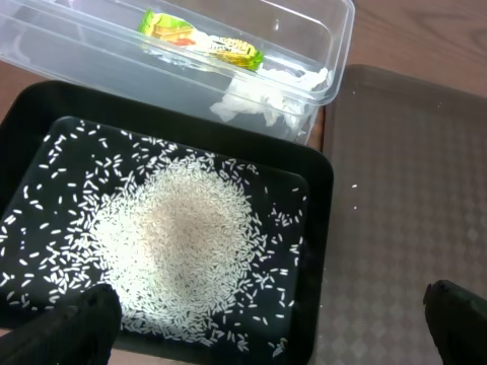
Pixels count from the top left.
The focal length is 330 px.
gripper move to the black tray near [55, 100] (L/R, U/D, F/B):
left by 18.9 centimeters, then up by 1.1 centimeters, then forward by 21.8 centimeters
